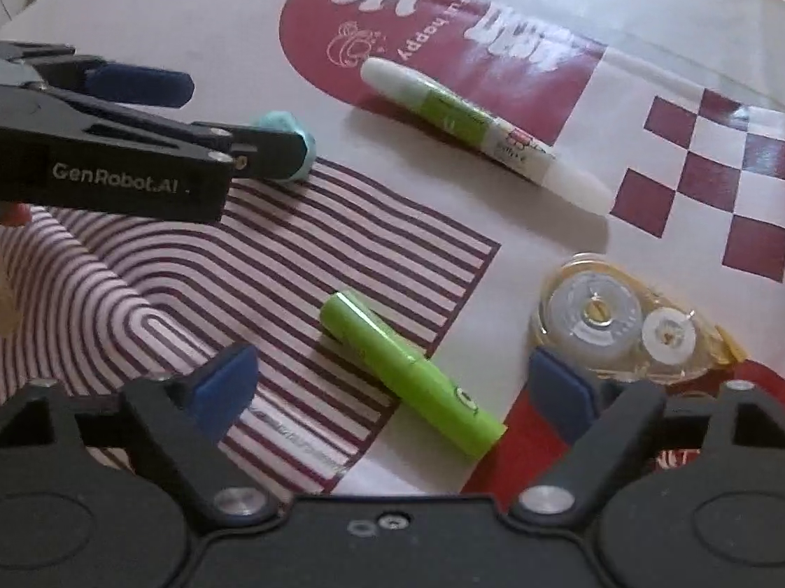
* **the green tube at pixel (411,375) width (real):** 1.8 cm
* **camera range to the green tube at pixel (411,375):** 17.7 cm
